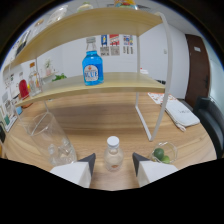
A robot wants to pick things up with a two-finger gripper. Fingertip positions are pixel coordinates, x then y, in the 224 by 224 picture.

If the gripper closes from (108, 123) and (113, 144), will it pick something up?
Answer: No

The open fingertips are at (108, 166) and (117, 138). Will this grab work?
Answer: Yes

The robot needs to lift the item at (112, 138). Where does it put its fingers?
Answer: [[95, 152], [130, 146]]

